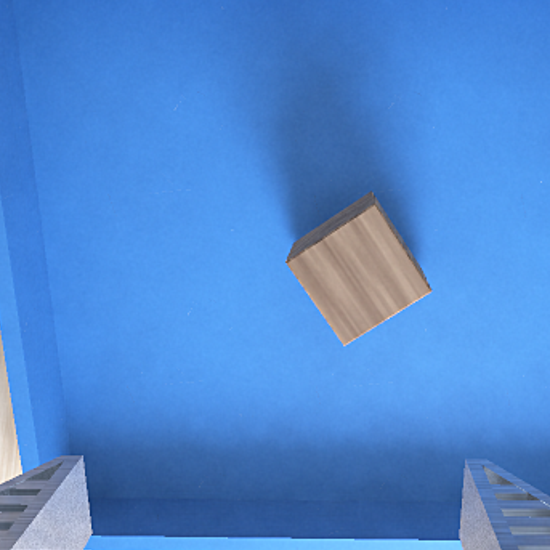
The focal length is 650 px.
[request] What is the depth value of the tray at (491, 156) in millimetres? Roughly is fine. Number only.
[reply] 247
[request] Range to point (186, 433) in millimetres? Roughly is fine. Number only.
[reply] 288
[request] Does the camera see the cube at (358, 270) at a greater distance than point (300, 289)? Answer yes or no.
[reply] No
[request] is the camera less than 130 millimetres away from point (132, 165)
Answer yes or no.
[reply] No
[request] Less than 600 millimetres between the lens and point (462, 167)? Answer yes or no.
[reply] Yes
[request] From where this photo was taken, how far away is point (302, 454) in millimetres? Roughly is fine. Number only.
[reply] 285
[request] Please compute the straight-line distance between point (111, 302) and the tray at (491, 156). I need it in millimetres. Roughly is fine. Number only.
[reply] 164
